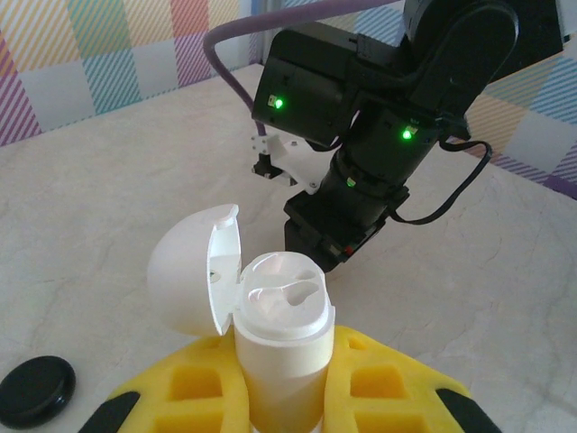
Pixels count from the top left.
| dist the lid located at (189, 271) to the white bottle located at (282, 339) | 0.8 inches |
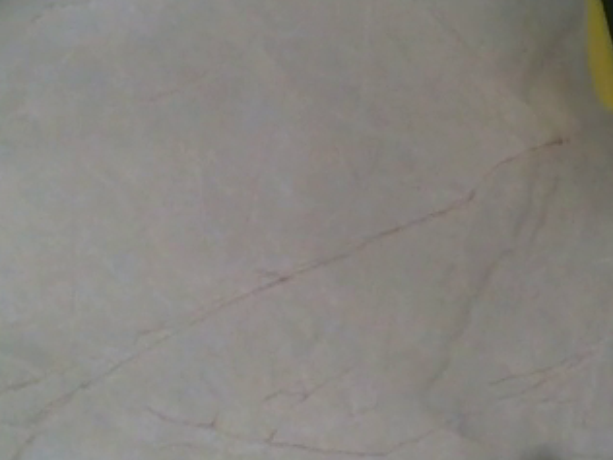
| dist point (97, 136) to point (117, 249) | 1.1 inches |
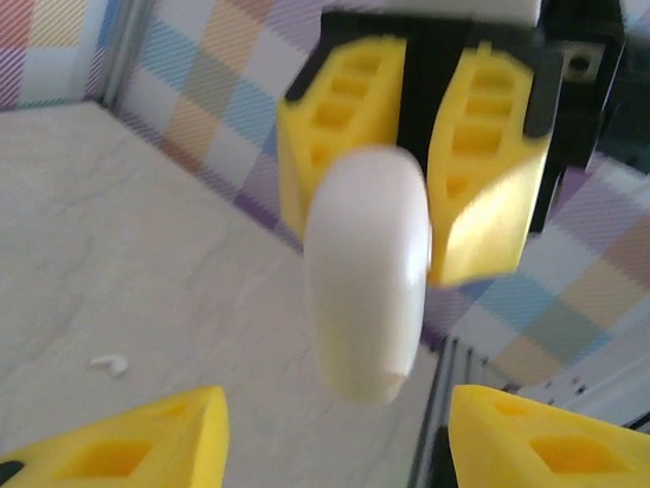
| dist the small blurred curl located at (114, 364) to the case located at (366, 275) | 17.3 inches |
